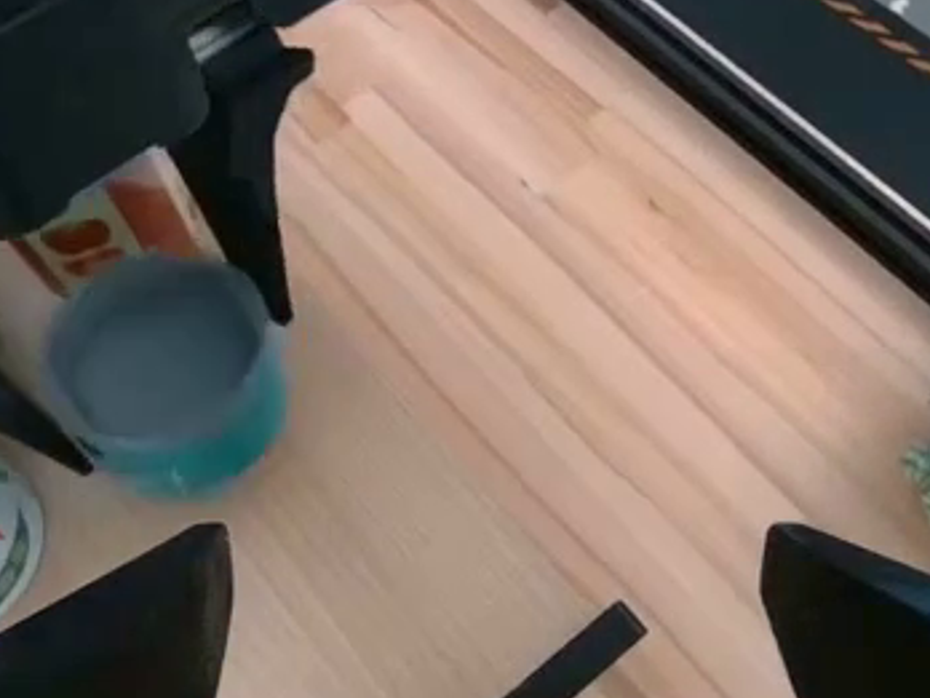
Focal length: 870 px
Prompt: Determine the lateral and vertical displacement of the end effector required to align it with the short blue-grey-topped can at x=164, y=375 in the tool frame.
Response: 8.9 cm to the left and 2.5 cm down

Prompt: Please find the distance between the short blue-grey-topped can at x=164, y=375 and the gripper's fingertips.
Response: about 17.5 cm

